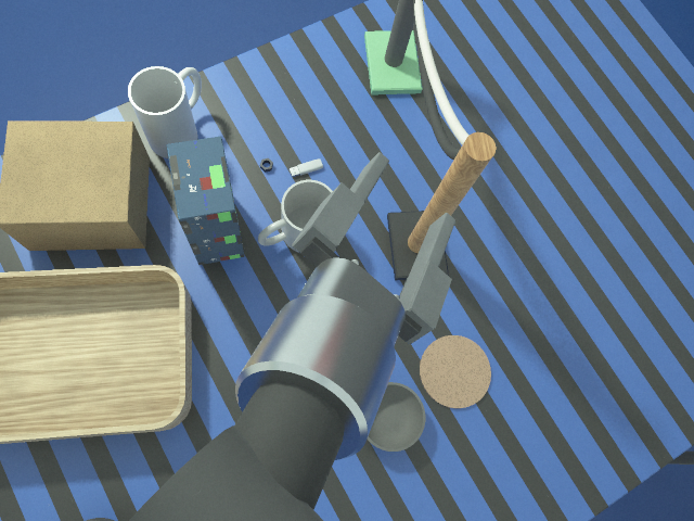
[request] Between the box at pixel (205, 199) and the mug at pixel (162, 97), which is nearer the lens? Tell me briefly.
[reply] Should be the box.
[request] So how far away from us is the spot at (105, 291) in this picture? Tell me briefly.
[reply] 0.772 m, roughly.
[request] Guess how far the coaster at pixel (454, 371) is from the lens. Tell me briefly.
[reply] Estimated at 0.784 m.
